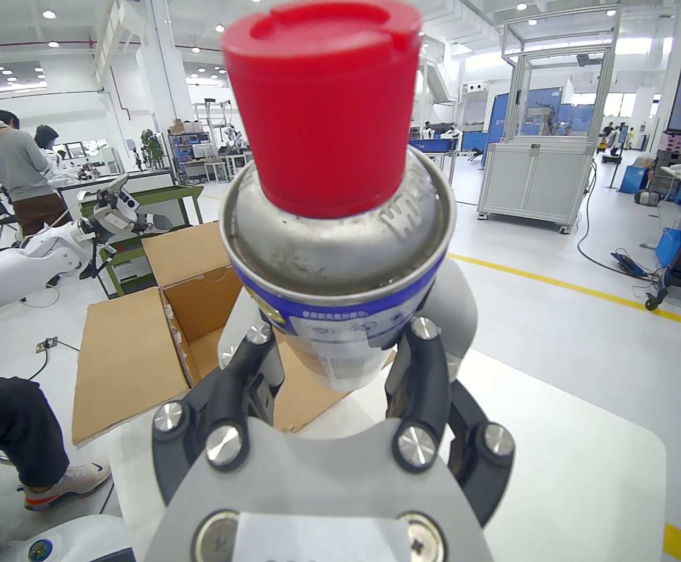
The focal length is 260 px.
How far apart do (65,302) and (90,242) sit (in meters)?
2.10

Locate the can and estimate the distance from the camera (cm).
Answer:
(341, 239), 5.5 cm

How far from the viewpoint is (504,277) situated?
187.9 cm

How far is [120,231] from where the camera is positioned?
52.6cm

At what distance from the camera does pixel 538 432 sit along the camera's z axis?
0.35 metres

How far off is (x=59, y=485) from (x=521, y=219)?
424.4 centimetres

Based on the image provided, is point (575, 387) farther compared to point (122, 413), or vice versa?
point (575, 387)

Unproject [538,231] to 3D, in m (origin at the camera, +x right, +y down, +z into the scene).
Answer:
(2.340, -0.464, 2.632)

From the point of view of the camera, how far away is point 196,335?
1.930 feet

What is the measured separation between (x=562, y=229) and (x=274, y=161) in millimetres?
3610

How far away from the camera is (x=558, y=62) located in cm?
244.5

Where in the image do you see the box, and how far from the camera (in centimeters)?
(132, 347), 36.4 centimeters

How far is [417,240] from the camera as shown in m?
0.06

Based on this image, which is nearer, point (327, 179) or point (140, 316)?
point (327, 179)

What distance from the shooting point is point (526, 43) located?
2.34 metres

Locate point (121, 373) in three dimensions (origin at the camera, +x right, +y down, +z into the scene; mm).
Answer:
(-263, 129, 324)

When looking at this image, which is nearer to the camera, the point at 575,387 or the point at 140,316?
the point at 140,316

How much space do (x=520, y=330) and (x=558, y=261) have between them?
117.3 cm

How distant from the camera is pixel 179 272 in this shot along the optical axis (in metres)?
0.54
